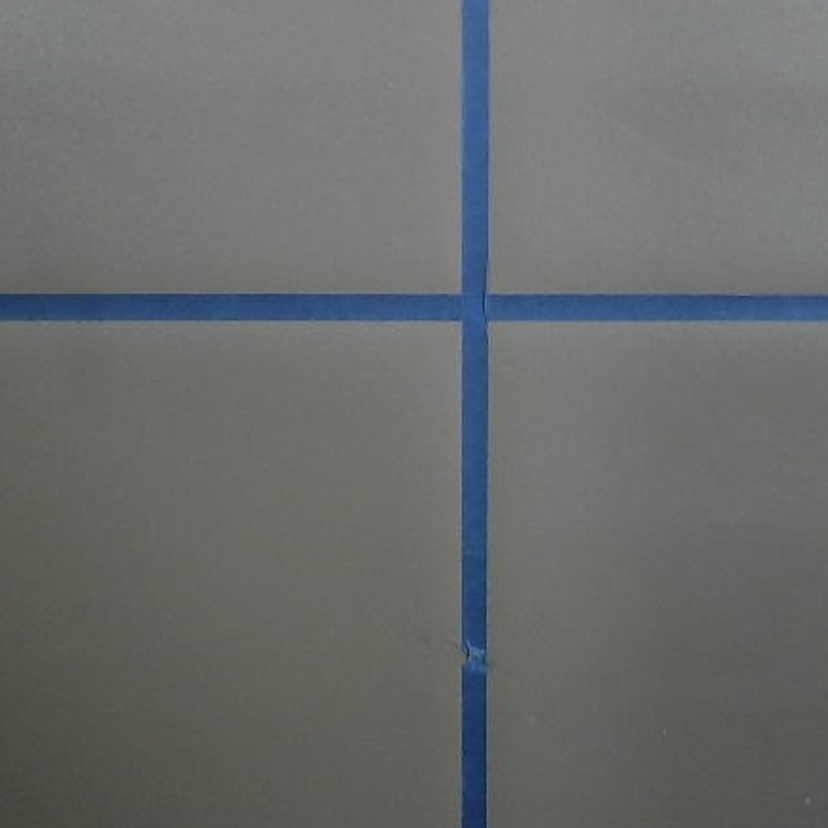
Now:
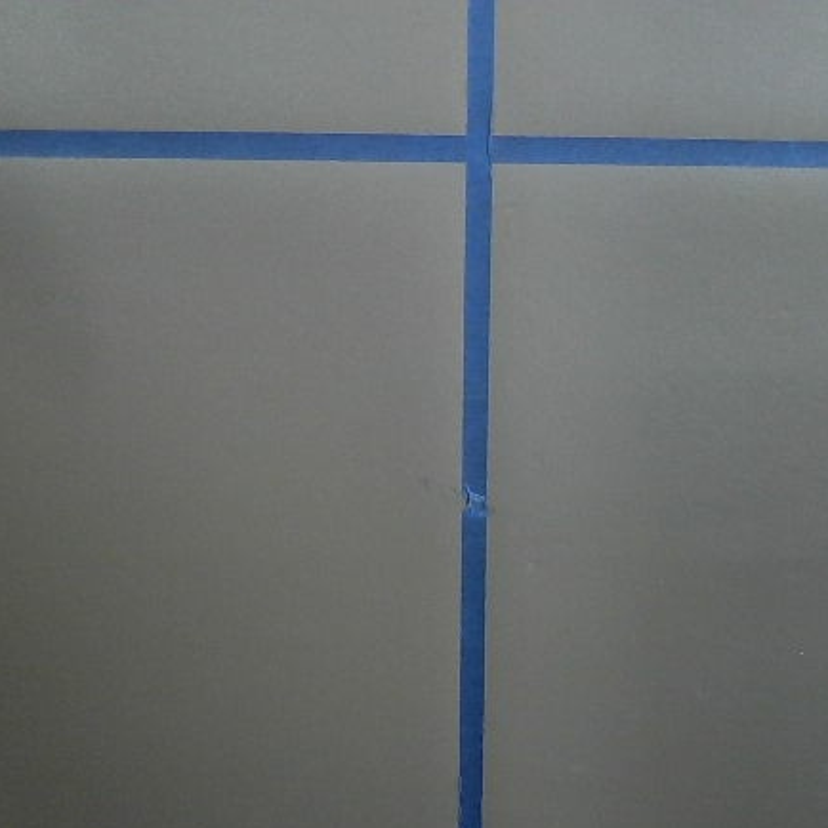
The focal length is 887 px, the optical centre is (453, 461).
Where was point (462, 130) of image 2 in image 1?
[458, 289]
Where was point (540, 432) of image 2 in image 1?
[540, 586]
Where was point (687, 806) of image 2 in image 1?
out of view
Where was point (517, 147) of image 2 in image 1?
[514, 305]
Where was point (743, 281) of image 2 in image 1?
[742, 434]
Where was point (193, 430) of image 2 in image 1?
[189, 590]
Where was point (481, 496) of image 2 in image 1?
[481, 651]
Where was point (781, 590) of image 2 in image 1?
[784, 739]
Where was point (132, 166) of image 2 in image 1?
[124, 329]
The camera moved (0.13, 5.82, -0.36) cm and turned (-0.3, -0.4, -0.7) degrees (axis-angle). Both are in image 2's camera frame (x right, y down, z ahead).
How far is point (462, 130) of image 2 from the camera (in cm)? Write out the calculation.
In image 1: (458, 289)
Lens distortion: small
Corrected for the turn = (458, 289) rotated by (0.3, 0.4, 0.7) degrees = (466, 284)
Shift in y = 284 - 130 = 154 px
Pixels from centre = 284 - 461 = -177 px
Depth = (focal length * move down - pixels from centre * move ahead) / shift = (887 * 5.82 - (-177) * (-0.36)) / 154 = (5162.34 - 63.72) / 154 = 5098.62 / 154 = 33.1 cm
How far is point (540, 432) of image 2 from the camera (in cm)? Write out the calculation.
In image 1: (540, 586)
Lens distortion: small
Corrected for the turn = (540, 586) rotated by (0.3, 0.4, 0.7) degrees = (545, 582)
Shift in y = 582 - 432 = 150 px
Pixels from centre = 582 - 461 = 121 px
Depth = (focal length * move down - pixels from centre * move ahead) / shift = (887 * 5.82 - 121 * (-0.36)) / 150 = (5162.34 - (-43.56)) / 150 = 5205.9 / 150 = 34.7 cm
